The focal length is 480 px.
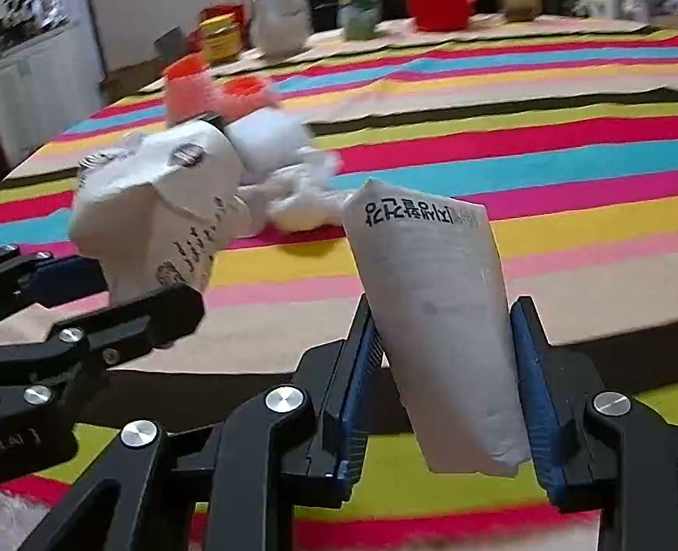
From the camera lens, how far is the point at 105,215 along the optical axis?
0.157 metres

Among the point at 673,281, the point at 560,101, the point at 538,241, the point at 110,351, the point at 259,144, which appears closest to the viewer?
the point at 110,351

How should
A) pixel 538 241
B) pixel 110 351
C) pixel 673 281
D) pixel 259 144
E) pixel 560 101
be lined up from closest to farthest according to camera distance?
pixel 110 351 < pixel 673 281 < pixel 538 241 < pixel 259 144 < pixel 560 101

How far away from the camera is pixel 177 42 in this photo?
12.273 ft

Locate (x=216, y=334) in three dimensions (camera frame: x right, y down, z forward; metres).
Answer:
(-0.077, 0.038, 0.294)

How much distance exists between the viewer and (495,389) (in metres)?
0.099

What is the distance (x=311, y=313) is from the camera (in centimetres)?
29.4

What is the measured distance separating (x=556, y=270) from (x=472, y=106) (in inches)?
12.71

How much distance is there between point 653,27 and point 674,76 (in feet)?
1.211

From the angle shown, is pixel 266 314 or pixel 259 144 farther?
pixel 259 144

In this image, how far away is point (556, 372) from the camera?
0.295 feet

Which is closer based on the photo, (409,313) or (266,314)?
(409,313)

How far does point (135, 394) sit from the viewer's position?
0.263m

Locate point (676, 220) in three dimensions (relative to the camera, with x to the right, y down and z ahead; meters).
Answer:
(0.238, -0.032, 0.282)

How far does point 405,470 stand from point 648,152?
359mm

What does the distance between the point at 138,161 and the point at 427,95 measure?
0.499 metres

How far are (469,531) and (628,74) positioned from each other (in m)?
0.648

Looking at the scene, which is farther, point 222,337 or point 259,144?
point 259,144

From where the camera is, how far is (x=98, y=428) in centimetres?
24.5

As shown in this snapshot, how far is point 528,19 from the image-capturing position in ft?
2.926

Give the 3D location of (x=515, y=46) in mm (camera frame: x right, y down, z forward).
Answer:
(299, -397, 732)

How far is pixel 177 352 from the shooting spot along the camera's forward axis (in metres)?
0.288
